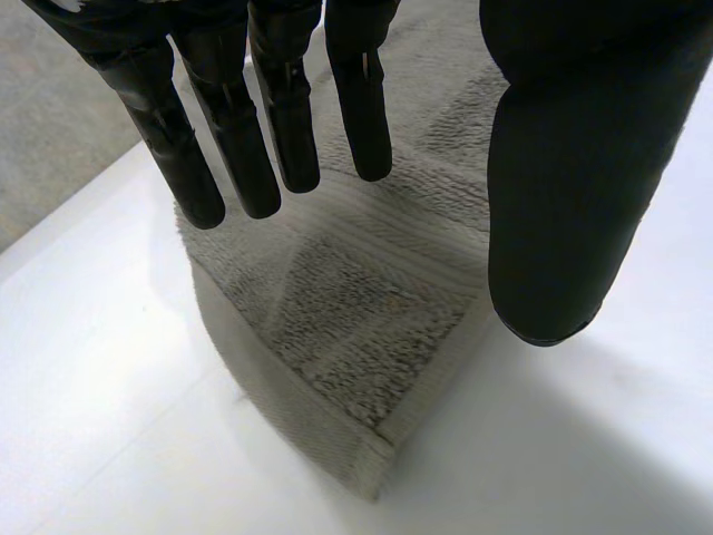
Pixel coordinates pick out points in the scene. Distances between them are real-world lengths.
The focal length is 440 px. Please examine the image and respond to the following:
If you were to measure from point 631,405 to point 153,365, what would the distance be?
21.4 centimetres

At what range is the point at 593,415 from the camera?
0.136m

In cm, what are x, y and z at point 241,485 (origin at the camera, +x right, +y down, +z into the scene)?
(-4.4, 8.1, 16.5)

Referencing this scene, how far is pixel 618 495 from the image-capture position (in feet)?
0.400

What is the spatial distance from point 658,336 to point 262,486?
14.9 cm

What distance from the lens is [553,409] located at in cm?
14.1

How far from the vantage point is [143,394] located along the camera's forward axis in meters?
0.218

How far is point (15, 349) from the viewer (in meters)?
0.335

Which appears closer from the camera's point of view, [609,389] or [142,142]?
[609,389]

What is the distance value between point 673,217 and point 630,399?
7.8 centimetres

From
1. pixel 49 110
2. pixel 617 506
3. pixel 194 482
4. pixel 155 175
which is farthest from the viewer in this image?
pixel 49 110

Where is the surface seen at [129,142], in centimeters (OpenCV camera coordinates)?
(-32.6, -18.5, 62.2)

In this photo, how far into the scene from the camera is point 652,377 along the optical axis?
0.451ft

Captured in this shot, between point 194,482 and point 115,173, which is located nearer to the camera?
point 194,482

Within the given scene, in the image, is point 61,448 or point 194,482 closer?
point 194,482

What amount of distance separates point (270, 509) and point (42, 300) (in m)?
0.332

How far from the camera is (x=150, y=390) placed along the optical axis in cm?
21.7

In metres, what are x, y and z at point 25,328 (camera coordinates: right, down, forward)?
(-0.272, 0.047, 0.354)

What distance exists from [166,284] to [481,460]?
0.710 feet

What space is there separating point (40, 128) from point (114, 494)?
56.3 centimetres

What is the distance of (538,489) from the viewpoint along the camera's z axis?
0.129 m

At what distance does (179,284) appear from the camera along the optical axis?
26.7 cm

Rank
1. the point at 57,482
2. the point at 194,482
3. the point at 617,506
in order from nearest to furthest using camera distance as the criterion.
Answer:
the point at 617,506, the point at 194,482, the point at 57,482
